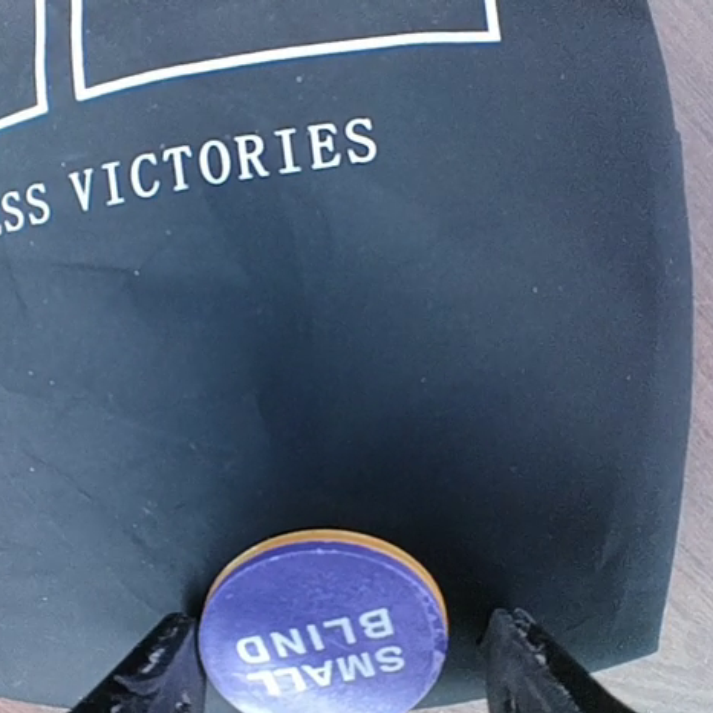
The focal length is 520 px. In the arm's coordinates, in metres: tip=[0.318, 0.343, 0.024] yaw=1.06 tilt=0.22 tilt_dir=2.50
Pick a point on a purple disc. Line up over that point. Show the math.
Purple disc: pixel (323, 634)
Where the gripper would land: (344, 643)
Offset right in the picture ≈ -0.003 m
Offset up in the picture ≈ 0.006 m
Picture right, in the arm's axes = (cos(yaw), sin(yaw)) = (cos(1.06), sin(1.06)) = (0.489, 0.872)
Picture up, in the arm's axes = (-sin(yaw), cos(yaw)) = (-0.872, 0.489)
Move = offset right × picture right + offset up × picture up = -0.003 × (0.489, 0.872) + 0.006 × (-0.872, 0.489) = (-0.007, 0.000) m
Target = tip + move = (0.318, 0.343) + (-0.007, 0.000) = (0.311, 0.343) m
Length of the move = √((-0.007)² + 0.000²) = 0.007 m
Lined up before moving (within 0.02 m)? 0.007 < 0.02, so yes
